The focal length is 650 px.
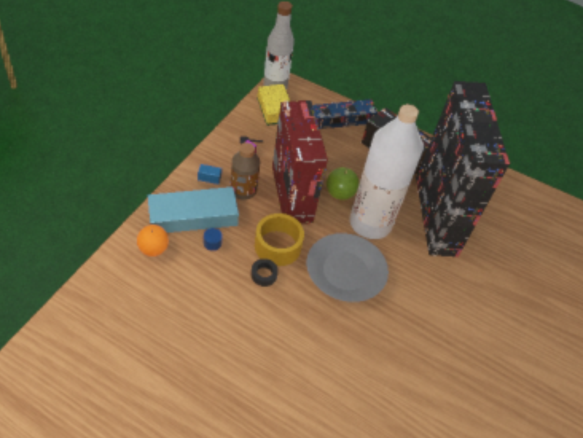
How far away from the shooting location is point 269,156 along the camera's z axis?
144.7cm

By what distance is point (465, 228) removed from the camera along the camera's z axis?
1261 millimetres

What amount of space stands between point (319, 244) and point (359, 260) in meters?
0.08

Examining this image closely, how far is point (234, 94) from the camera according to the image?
114.39 inches

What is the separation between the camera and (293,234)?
51.47 inches

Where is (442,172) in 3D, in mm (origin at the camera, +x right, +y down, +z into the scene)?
(284, -90, 1278)

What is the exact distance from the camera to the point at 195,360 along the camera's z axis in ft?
3.72

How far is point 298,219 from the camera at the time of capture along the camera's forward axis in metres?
1.33

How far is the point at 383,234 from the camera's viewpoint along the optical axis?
133.6cm

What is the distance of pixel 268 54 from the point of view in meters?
1.50

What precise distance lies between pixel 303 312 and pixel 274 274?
89 millimetres

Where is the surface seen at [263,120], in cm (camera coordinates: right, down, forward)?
(-6.5, -23.3, 151.6)

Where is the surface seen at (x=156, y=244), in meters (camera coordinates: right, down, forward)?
(-0.254, 0.048, 1.214)

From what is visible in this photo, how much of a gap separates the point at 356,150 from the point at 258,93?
10.52 inches

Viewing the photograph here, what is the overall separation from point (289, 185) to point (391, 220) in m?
0.21

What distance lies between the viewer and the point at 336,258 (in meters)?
1.30
